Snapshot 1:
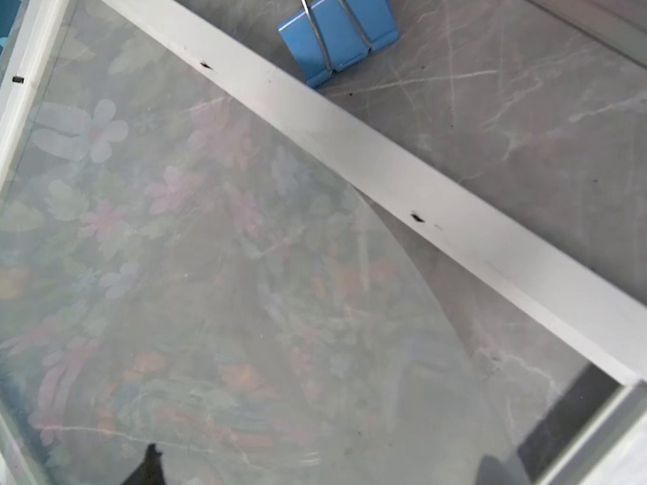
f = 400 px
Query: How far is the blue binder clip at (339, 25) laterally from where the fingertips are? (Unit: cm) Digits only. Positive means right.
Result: 1.4
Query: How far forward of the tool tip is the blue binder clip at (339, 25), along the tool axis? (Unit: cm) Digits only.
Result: 15.3
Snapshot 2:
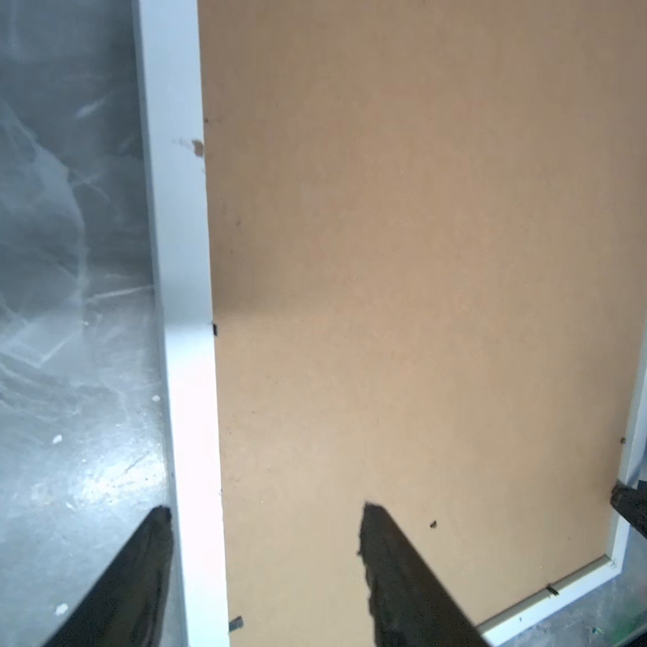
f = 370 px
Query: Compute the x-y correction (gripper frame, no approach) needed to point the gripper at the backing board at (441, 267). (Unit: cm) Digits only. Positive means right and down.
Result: 8.3, -2.6
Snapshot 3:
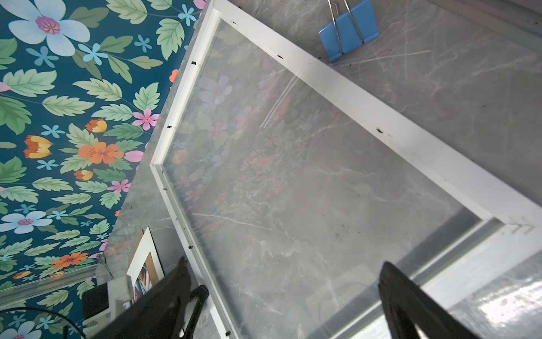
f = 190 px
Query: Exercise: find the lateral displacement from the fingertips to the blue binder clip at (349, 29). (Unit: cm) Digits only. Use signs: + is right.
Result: 6.6
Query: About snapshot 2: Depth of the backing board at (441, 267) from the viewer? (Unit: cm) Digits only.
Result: 17.9
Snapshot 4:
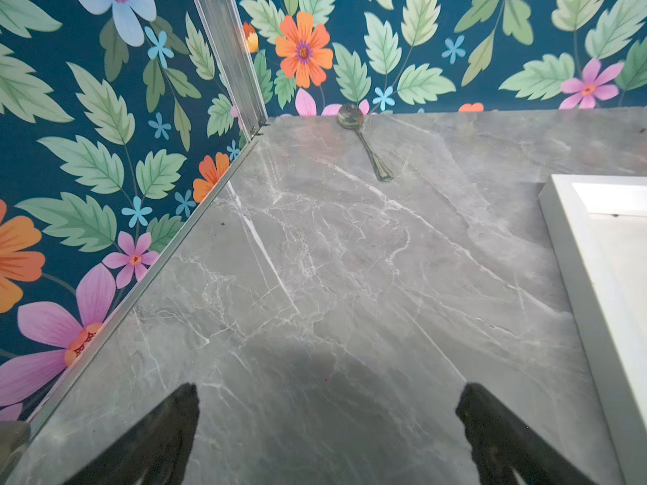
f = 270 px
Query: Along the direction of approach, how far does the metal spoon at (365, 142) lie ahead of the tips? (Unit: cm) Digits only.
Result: 32.0
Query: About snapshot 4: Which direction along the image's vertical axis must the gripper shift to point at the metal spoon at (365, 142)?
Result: up
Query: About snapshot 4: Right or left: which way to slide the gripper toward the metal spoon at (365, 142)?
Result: right
